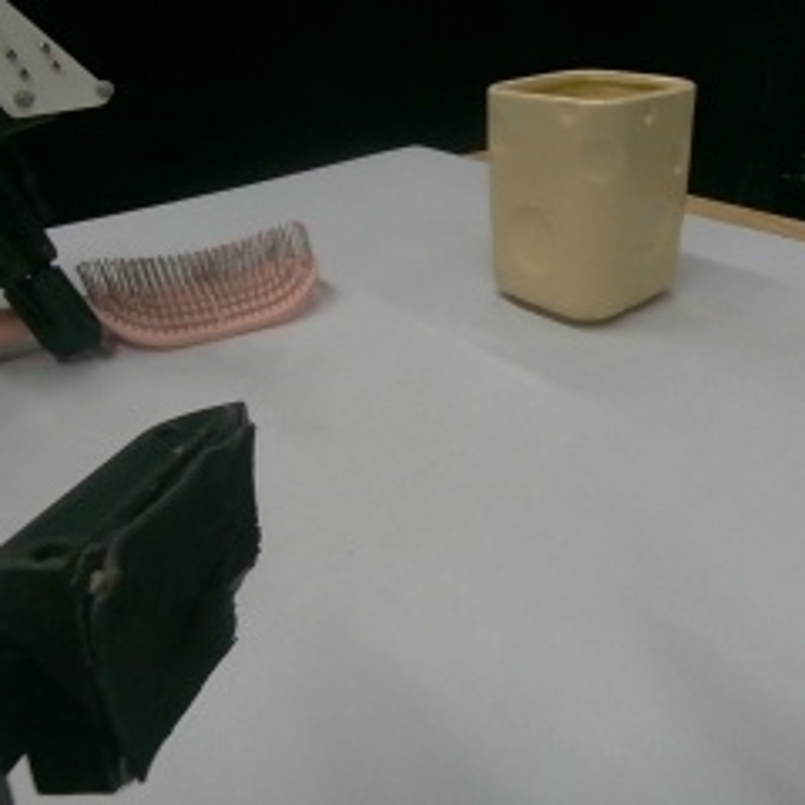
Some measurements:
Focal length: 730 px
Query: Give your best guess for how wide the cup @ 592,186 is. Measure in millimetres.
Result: approximately 96 mm
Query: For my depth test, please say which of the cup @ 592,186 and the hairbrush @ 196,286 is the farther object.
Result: the hairbrush
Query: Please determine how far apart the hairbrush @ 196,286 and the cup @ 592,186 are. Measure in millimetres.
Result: approximately 224 mm
